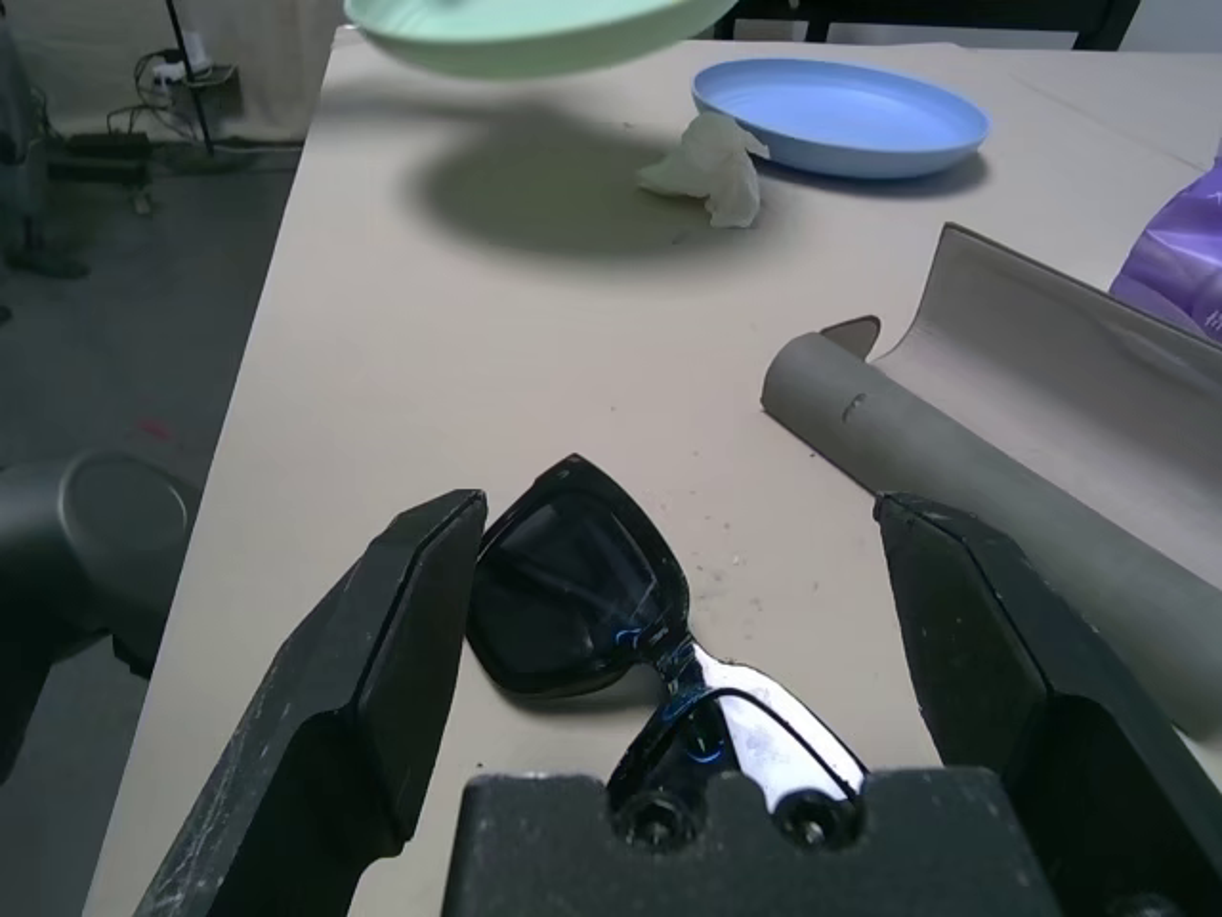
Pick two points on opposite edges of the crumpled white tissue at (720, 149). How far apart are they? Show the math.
Real size ~ 4.0 cm
Endpoints: (695, 197), (734, 123)
Apparent size = sqrt((734 - 695)**2 + (197 - 123)**2) = 84 px
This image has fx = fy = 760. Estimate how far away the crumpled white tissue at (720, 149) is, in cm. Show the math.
Distance = focal length * real size / apparent size = 760 * 4.0 / 84 = 36.2 cm
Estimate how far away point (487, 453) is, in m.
0.233
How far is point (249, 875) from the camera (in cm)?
6.4
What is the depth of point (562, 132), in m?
0.464
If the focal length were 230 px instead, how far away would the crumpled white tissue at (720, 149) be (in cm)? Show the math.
Distance = focal length * real size / apparent size = 230 * 4.0 / 84 = 11.0 cm
